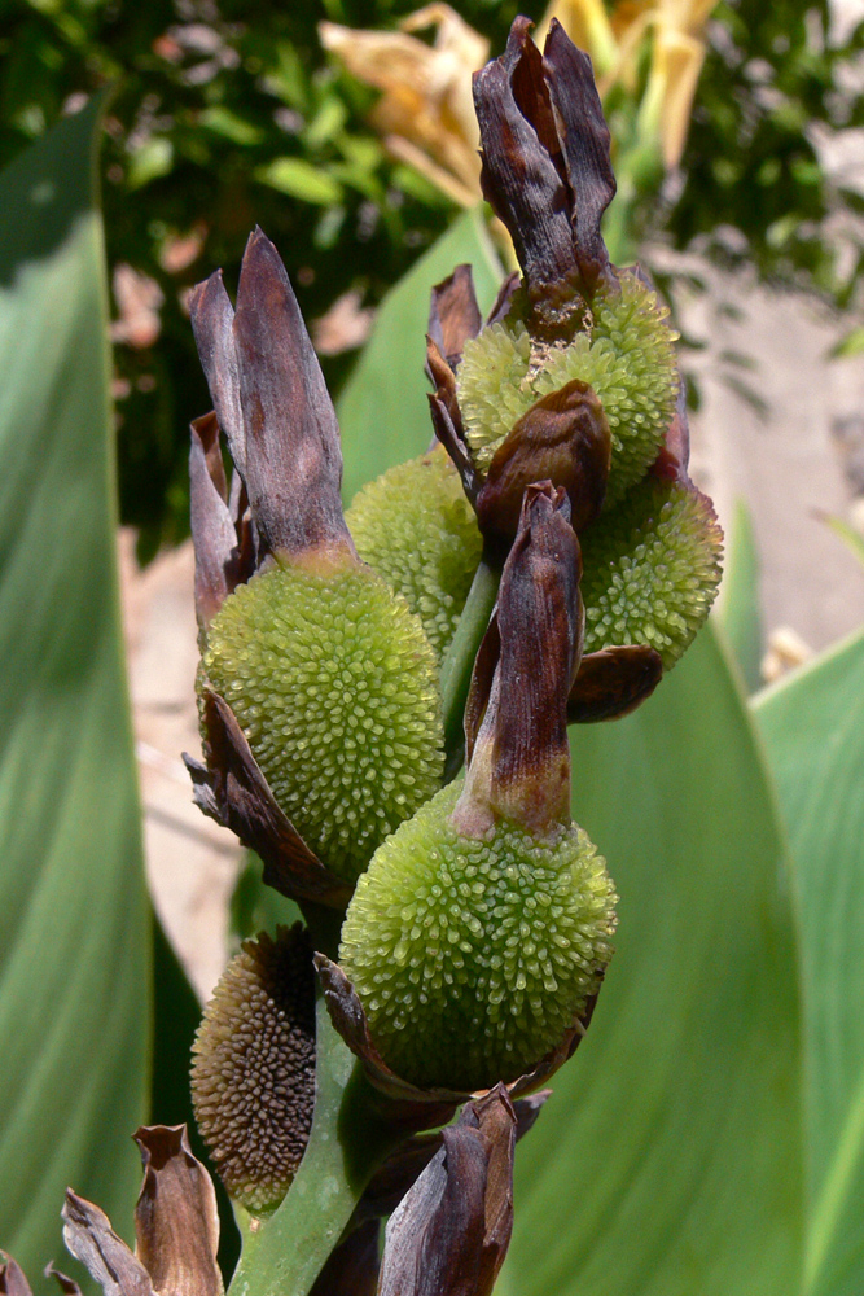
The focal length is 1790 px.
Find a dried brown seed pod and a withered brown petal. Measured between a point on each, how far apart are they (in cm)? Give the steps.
Dried brown seed pod: pixel (259, 1067), depth ≈ 16.5 cm
Withered brown petal: pixel (530, 677), depth ≈ 14.7 cm
Offset in the image plane ≈ 4.4 cm
Depth offset = 16.5 - 14.7 = 1.8 cm
Total distance = √(offset in the image plane² + depth offset²) = √(4.4² + 1.8²) = 4.8 cm
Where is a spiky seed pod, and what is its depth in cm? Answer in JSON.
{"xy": [332, 703], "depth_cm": 15.6}
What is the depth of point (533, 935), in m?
0.15
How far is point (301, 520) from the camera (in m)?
0.16
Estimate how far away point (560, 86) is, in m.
0.15
